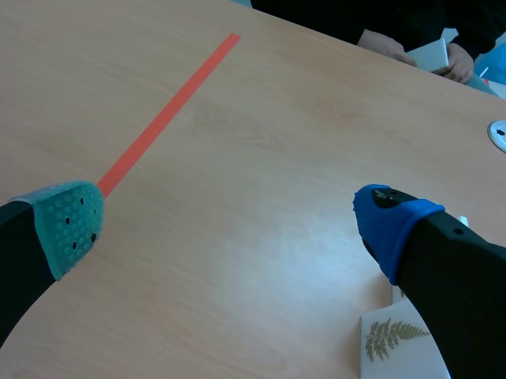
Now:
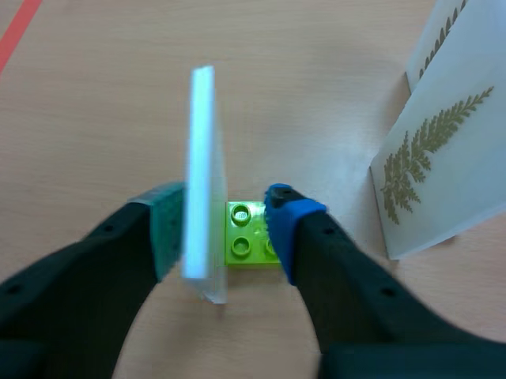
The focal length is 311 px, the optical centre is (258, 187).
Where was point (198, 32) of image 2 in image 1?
[275, 185]
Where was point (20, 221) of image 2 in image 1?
[131, 280]
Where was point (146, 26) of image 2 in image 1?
[242, 166]
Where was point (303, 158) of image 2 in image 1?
[323, 297]
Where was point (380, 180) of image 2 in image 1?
[366, 330]
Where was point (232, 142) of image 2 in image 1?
[283, 272]
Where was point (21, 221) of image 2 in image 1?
[132, 280]
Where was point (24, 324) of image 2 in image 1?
on the gripper
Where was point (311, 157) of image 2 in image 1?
[328, 298]
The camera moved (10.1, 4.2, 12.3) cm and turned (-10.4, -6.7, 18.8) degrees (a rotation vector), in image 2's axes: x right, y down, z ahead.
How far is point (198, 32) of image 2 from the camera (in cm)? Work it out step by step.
Same point in image 1: (275, 185)
Lens distortion: small
Corrected for the turn = (275, 185) rotated by (10.4, 6.7, -18.8) degrees = (301, 117)
Shift in x = 301 - 198 = 103 px
Pixels from centre = 301 - 258 = 43 px
Depth = (focal length * move right - pixels from centre * move ahead) / shift = (311 * 10.1 - 43 * 12.3) / 103 = (3141.1 - 528.9) / 103 = 2612.2 / 103 = 25.4 cm
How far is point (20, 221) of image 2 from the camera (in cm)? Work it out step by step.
Same point in image 1: (131, 280)
Lens distortion: small
Corrected for the turn = (131, 280) rotated by (10.4, 6.7, -18.8) degrees = (200, 247)
Shift in x = 200 - 20 = 180 px
Pixels from centre = 200 - 258 = -58 px
Depth = (focal length * move right - pixels from centre * move ahead) / shift = (311 * 10.1 - (-58) * 12.3) / 180 = (3141.1 - (-713.4)) / 180 = 3854.5 / 180 = 21.4 cm
